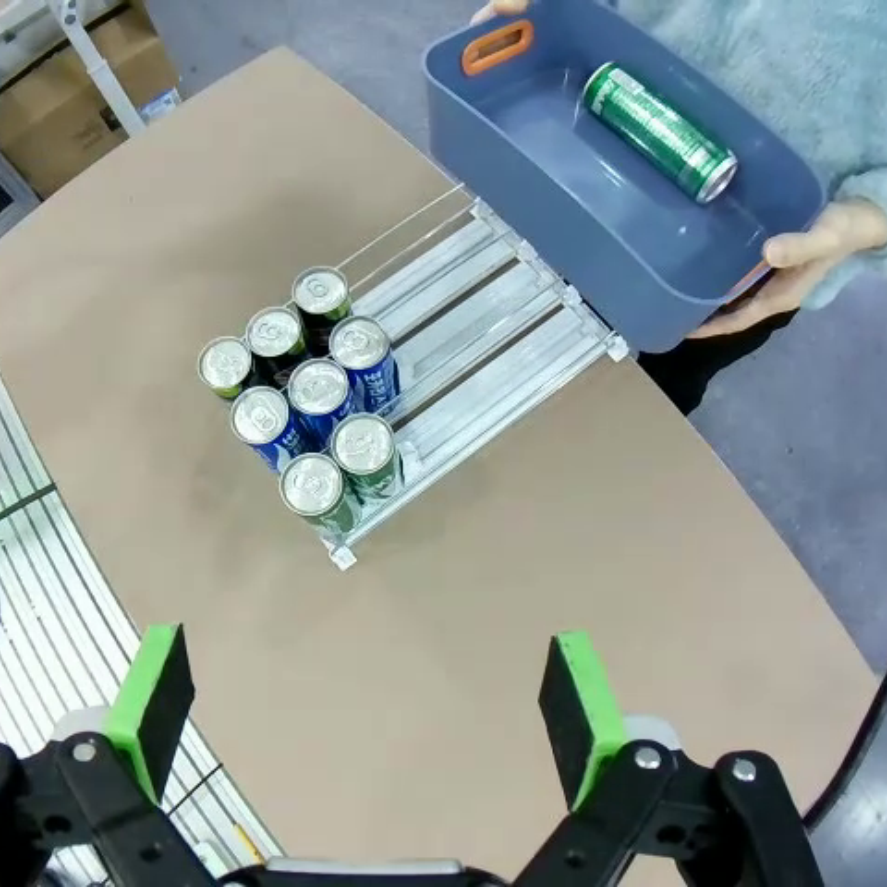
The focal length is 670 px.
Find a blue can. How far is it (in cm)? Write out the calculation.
Position in the image: (265, 424)
Edge pixels: (251, 446), (289, 408)
Size in pixels = sqrt((289 - 251)^2 + (446 - 408)^2) = 54 px
Actual size ≈ 4.5 cm
Distance = focal length * actual size / size in pixels = 670 * 4.5 / 54 = 55.8 cm
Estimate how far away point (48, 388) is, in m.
0.766
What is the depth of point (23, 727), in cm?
79.5
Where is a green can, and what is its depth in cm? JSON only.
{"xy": [679, 148], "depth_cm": 49.2}
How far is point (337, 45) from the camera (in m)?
1.959
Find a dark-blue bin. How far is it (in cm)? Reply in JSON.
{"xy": [523, 115], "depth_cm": 57.7}
